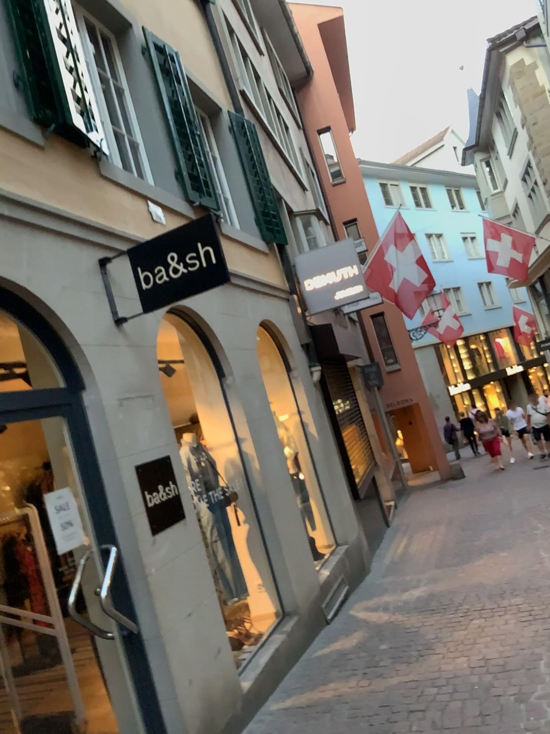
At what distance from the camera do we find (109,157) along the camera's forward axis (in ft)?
14.0

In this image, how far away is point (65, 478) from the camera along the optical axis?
334 cm

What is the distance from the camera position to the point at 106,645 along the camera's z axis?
11.0ft

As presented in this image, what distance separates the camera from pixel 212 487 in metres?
4.84

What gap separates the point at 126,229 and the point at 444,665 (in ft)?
11.5

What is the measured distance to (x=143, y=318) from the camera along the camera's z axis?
3.99 metres

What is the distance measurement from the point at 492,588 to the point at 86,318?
151 inches

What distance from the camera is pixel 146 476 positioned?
352 centimetres

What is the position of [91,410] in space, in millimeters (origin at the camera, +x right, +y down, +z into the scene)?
(-984, 275, 3314)

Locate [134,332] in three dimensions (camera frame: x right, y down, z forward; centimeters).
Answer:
(-87, -17, 385)

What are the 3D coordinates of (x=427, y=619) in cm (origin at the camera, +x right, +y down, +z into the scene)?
(116, 197, 465)

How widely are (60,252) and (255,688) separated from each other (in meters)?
3.02

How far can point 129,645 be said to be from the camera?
3.25 m

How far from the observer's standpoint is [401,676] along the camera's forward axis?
3801mm

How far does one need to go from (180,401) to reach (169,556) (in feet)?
4.23

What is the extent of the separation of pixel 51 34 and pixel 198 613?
3605mm

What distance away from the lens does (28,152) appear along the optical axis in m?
3.36

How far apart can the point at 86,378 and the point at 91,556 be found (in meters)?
0.95
